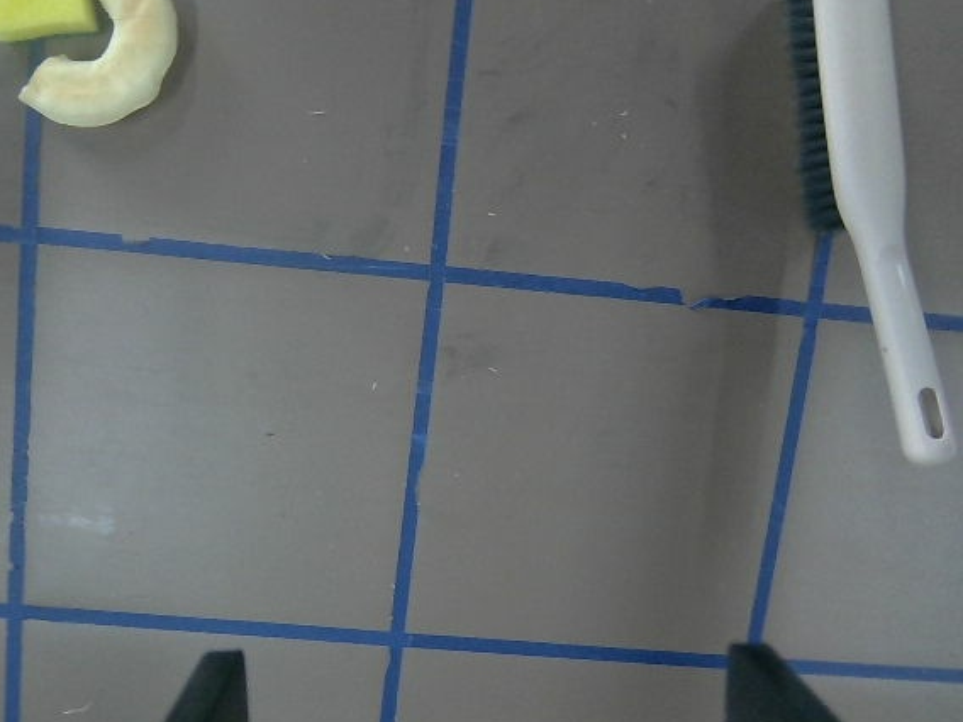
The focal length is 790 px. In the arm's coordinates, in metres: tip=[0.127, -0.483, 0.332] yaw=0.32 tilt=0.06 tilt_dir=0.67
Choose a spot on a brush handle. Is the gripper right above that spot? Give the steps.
Brush handle: at (919, 400)
Going straight down, the gripper lands at: (419, 429)
Offset right in the picture ≈ 0.269 m
Offset up in the picture ≈ 0.019 m
Picture right, in the arm's axes = (cos(yaw), sin(yaw)) = (cos(0.32), sin(0.32)) = (0.949, 0.315)
Picture up, in the arm's axes = (-sin(yaw), cos(yaw)) = (-0.315, 0.949)
Move = offset right × picture right + offset up × picture up = 0.269 × (0.949, 0.315) + 0.019 × (-0.315, 0.949) = (0.249, 0.103) m
Target = tip + move = (0.127, -0.483) + (0.249, 0.103) = (0.376, -0.380) m
Distance to move = √(0.249² + 0.103²) = 0.269 m
Lined up (within 0.02 m)? 0.269 ≥ 0.02, so no
